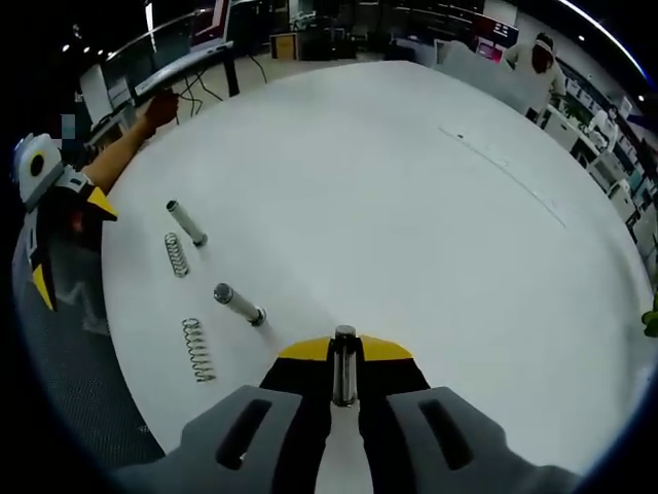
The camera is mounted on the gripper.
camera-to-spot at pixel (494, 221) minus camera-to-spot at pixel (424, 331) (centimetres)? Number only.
5.9
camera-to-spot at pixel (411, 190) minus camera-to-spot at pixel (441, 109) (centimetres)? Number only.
-14.7
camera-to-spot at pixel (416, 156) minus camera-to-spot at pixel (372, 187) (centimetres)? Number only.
3.6
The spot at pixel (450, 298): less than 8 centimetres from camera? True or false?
false
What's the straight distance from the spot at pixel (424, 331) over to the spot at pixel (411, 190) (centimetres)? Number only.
15.0
